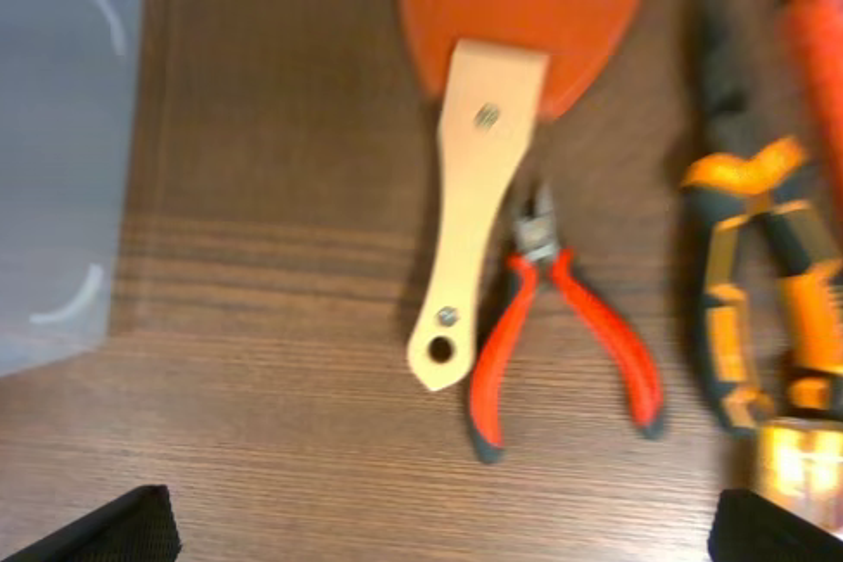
**What's the vertical direction in the image for the gripper to approach the container @ (14, 76)?**
Up

**Please say whether the long red-orange tool handle @ (824, 28) appears left or right of the container @ (14, 76) in the photo.**
Right

**With this view, which vertical direction should the gripper go to line up with the long red-orange tool handle @ (824, 28)?**
Up

